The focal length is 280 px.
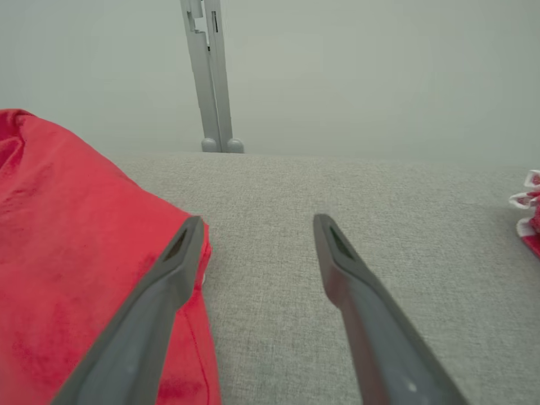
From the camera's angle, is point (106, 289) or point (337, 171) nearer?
point (106, 289)

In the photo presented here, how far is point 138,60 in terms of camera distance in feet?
1.91

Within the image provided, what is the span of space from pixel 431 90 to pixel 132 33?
2.018 ft

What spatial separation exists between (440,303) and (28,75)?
91.7cm

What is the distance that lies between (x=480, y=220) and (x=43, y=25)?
0.85m

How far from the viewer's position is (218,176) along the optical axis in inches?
12.60

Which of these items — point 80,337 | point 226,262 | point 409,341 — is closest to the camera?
point 409,341

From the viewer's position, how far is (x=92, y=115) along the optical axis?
67.2cm

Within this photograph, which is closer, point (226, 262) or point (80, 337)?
point (80, 337)

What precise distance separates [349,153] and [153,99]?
477 millimetres

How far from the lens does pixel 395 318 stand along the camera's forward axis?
0.225 feet

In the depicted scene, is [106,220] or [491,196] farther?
[491,196]

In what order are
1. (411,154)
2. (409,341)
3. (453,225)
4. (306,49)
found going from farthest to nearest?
(411,154)
(306,49)
(453,225)
(409,341)

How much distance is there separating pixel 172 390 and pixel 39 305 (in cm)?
10.7

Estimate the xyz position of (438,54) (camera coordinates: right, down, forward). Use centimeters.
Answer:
(30.7, -27.1, 51.8)

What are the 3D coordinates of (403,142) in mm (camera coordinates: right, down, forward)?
(292, -131, 629)

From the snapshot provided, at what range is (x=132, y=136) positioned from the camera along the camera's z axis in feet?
2.30

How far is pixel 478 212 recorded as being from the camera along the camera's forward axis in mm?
271

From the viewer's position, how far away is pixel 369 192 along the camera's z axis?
0.30 meters

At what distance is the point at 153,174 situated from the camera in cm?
32.6

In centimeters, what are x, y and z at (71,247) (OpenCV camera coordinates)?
(-13.0, 3.0, 17.0)

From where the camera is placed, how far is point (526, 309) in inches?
7.57
